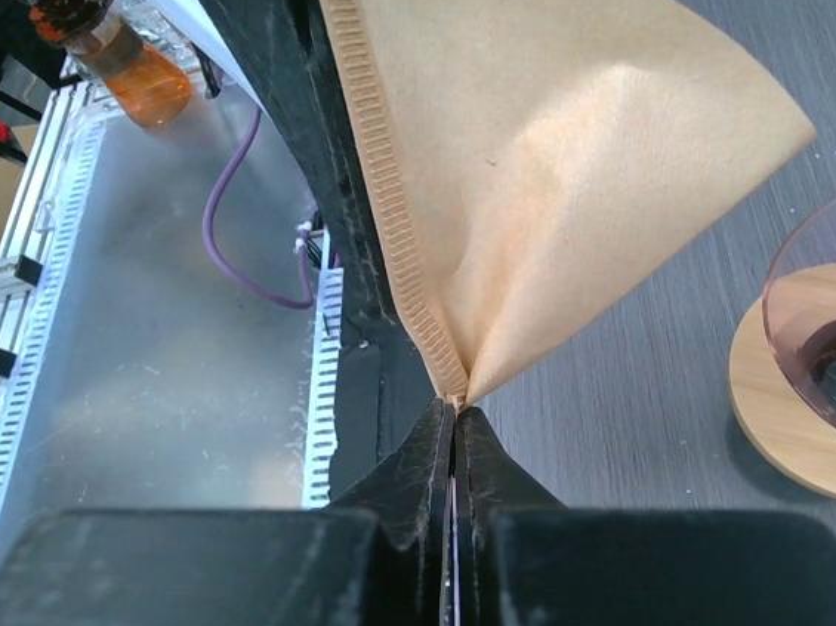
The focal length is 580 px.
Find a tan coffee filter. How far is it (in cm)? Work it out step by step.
Pixel: (552, 139)
Edges: (372, 204), (792, 100)
Span in pixels = √((792 − 372)² + (204 − 100)²) = 433 px
Real span ≈ 9.4 cm
Depth = focal length × real span ÷ span in pixels = 580 × 9.4 ÷ 433 = 12.6 cm
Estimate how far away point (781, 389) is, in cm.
27.7
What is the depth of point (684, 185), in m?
0.13
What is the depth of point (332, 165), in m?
0.12
